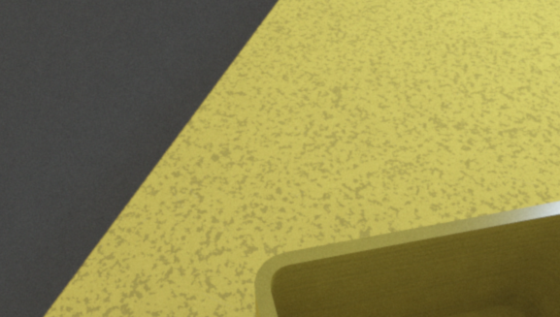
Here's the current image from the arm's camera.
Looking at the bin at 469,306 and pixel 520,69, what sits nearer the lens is the bin at 469,306.
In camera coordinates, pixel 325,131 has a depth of 14.1 inches.
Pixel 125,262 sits 10.7 inches from the camera.
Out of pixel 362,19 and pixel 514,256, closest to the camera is pixel 514,256.
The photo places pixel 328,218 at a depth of 11.7 inches.
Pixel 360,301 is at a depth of 8.5 inches.
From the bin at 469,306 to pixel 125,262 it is 7.5 inches.
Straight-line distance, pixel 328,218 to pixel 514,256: 4.3 inches.
